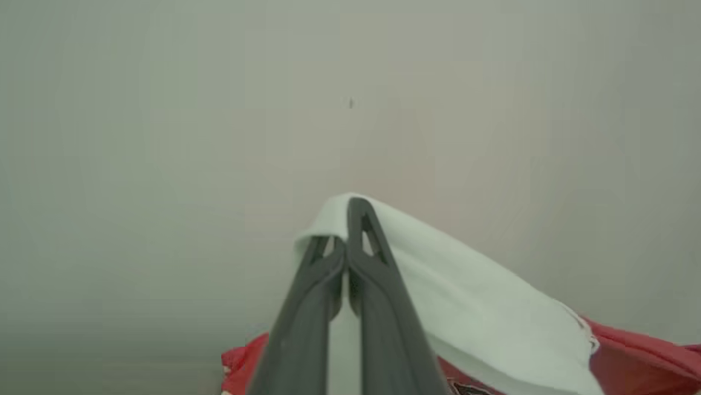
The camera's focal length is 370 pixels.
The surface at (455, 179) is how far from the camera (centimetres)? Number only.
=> 51
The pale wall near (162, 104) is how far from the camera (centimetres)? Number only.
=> 34
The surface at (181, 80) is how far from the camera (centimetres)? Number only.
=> 34
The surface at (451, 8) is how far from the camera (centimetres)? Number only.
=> 42
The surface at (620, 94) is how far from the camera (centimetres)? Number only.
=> 56
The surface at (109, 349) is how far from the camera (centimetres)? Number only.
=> 40
